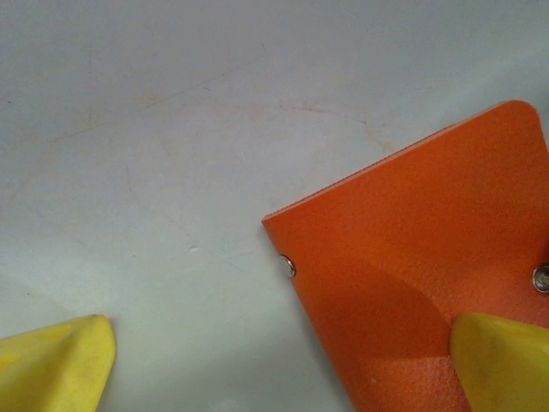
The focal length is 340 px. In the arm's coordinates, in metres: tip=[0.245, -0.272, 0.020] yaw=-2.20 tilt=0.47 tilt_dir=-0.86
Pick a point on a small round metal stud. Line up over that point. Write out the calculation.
Small round metal stud: pixel (286, 265)
Spot straight below the gripper: (278, 324)
Error right in the image ≈ 0.001 m
Error up in the image ≈ 0.018 m
Image right, in the arm's axes = (cos(yaw), sin(yaw)) = (cos(-2.20), sin(-2.20)) = (-0.589, -0.808)
Image up, in the arm's axes = (-sin(yaw), cos(yaw)) = (0.808, -0.589)
Move = error right × image right + error up × image up = 0.001 × (-0.589, -0.808) + 0.018 × (0.808, -0.589) = (0.014, -0.011) m
Goal = tip + move = (0.245, -0.272) + (0.014, -0.011) = (0.259, -0.283) m
Length of the move = √(0.014² + (-0.011)²) = 0.018 m
Lined up already (within 0.02 m)? 0.018 < 0.02, so yes
